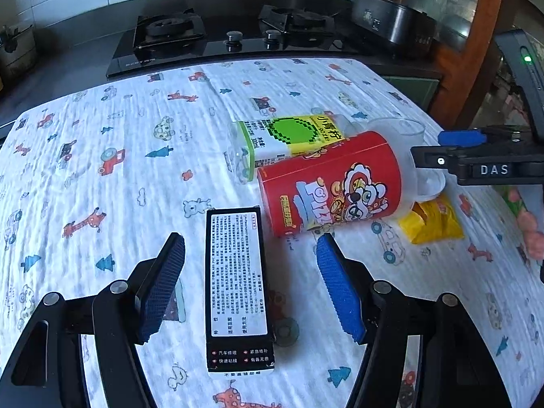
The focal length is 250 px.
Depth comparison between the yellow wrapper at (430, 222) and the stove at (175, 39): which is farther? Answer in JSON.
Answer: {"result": "stove"}
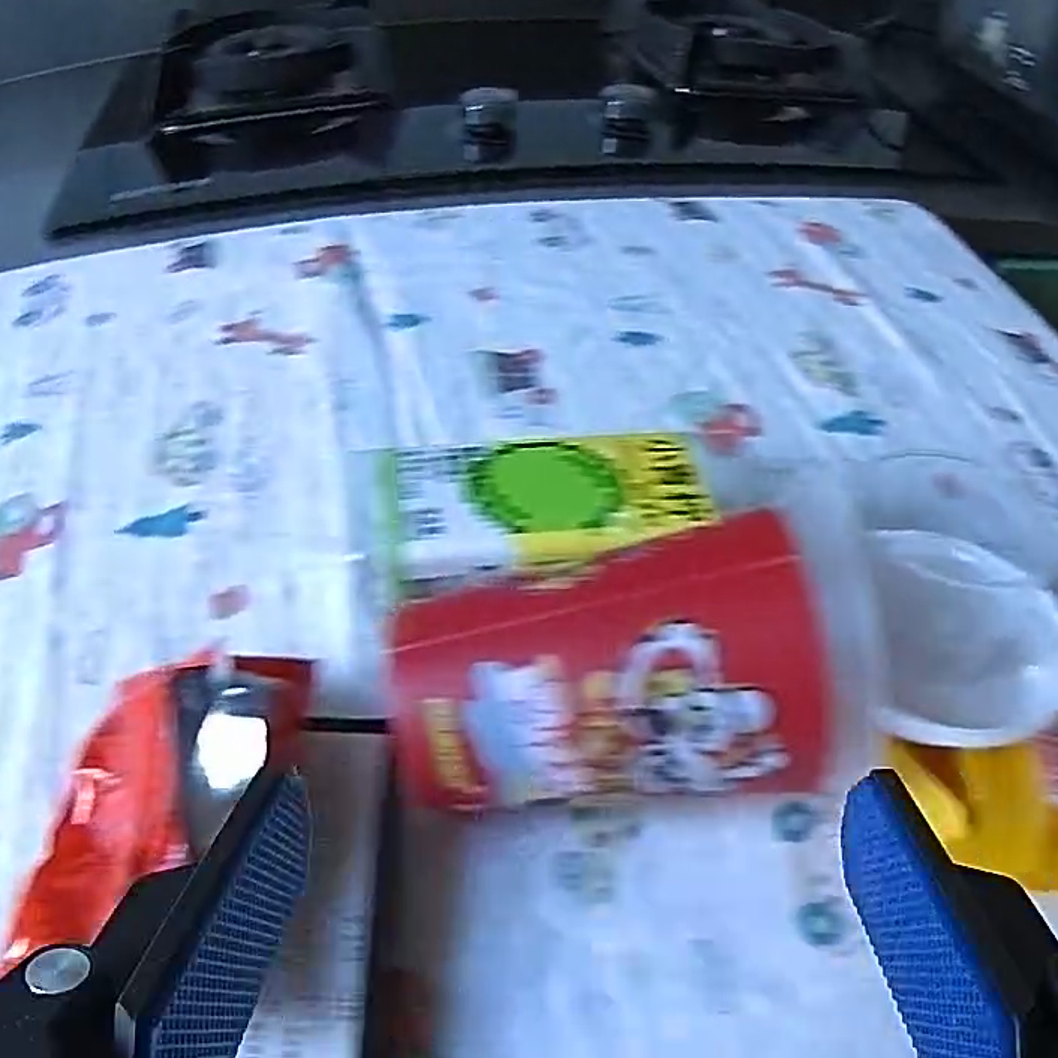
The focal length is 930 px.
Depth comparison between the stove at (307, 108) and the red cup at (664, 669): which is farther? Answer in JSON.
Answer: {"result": "stove"}
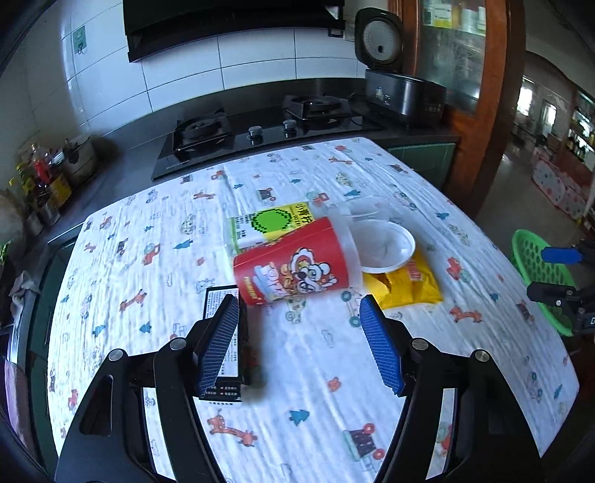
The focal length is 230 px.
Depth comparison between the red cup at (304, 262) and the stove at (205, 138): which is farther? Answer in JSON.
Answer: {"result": "stove"}
